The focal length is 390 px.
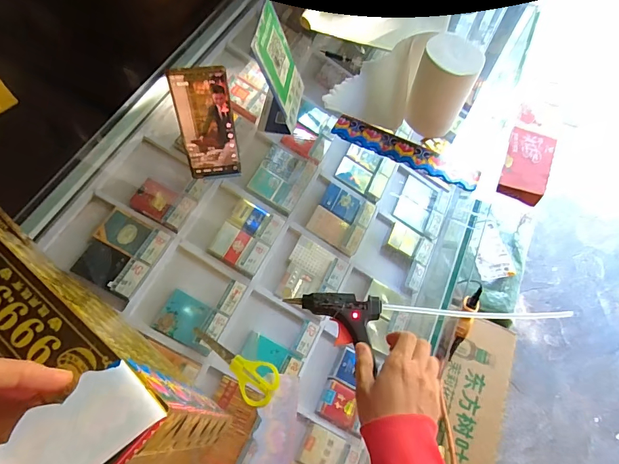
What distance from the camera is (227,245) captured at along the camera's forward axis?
2.064 feet

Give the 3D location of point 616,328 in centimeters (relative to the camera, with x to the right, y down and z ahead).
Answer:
(104.3, 32.8, 131.9)

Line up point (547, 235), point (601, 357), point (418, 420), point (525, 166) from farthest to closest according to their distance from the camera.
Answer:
point (547, 235)
point (601, 357)
point (525, 166)
point (418, 420)

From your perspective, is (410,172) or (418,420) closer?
(418,420)

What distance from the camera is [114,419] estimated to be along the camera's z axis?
20.7 cm

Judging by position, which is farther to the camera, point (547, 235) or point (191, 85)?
point (547, 235)

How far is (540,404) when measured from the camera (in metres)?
1.22

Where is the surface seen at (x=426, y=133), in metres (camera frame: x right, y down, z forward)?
(0.191, -0.161, 0.634)

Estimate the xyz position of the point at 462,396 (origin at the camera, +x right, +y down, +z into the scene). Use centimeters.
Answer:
(27.0, 29.1, 68.7)

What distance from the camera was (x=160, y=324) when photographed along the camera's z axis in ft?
1.86

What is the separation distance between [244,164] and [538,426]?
3.925 feet

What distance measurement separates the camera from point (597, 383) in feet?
4.07

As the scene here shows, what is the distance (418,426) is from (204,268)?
398 mm

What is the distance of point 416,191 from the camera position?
0.80 meters

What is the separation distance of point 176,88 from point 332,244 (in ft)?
1.18

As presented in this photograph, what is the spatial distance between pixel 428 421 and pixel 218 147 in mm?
427

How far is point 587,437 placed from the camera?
3.860ft

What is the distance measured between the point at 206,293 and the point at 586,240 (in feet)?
4.68

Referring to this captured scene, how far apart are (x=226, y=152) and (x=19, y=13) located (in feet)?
3.88

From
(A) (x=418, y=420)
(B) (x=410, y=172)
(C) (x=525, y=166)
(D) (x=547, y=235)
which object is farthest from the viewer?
(D) (x=547, y=235)

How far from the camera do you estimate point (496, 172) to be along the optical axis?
903mm

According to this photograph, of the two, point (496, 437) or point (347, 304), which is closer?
point (347, 304)

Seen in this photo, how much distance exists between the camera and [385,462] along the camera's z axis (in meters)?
0.33
